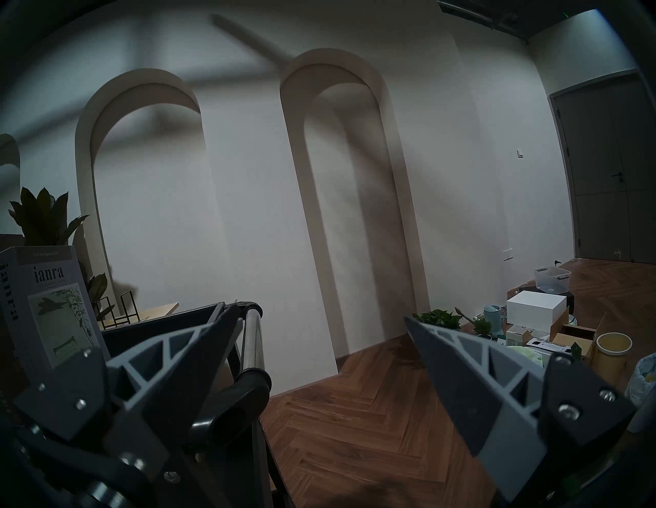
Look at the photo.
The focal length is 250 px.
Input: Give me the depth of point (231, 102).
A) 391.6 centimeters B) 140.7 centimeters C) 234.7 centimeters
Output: B)
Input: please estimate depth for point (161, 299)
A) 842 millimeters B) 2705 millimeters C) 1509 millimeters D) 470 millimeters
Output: C)
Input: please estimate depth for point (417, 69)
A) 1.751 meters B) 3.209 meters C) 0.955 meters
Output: A)
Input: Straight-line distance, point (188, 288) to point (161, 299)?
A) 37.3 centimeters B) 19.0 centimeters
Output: B)
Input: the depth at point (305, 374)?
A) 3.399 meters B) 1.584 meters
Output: B)
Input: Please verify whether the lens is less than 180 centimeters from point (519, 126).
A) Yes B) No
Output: B)
